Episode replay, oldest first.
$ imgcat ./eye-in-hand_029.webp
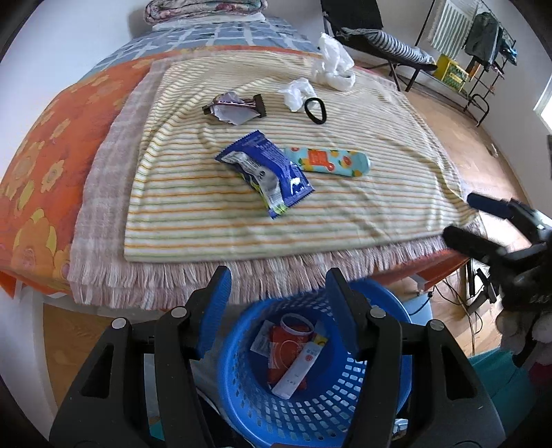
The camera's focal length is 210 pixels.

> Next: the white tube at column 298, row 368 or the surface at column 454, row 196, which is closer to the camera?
The surface at column 454, row 196
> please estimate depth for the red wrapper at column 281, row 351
0.380 m
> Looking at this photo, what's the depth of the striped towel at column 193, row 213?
0.190 m
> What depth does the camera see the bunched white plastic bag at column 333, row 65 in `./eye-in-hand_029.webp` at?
0.315 m
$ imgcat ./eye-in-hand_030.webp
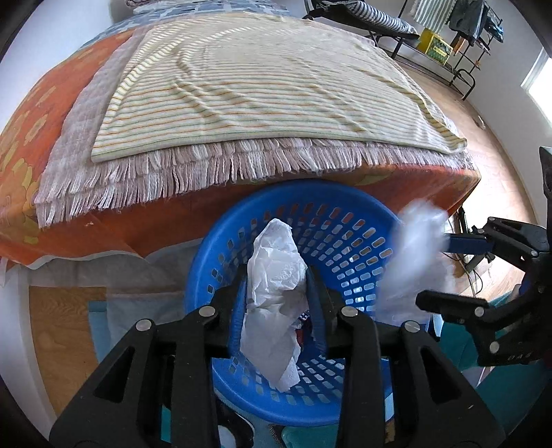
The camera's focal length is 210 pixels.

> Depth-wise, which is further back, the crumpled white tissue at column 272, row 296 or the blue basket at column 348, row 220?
The blue basket
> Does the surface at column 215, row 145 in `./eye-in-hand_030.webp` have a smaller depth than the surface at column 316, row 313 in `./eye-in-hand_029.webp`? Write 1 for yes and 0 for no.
1
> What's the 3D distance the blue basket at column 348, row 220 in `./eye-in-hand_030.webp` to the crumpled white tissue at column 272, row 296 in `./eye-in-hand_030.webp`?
0.188 m
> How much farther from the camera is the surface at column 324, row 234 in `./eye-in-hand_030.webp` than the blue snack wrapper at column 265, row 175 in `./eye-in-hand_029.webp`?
0.115 m
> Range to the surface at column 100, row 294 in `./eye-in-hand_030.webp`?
0.333 m
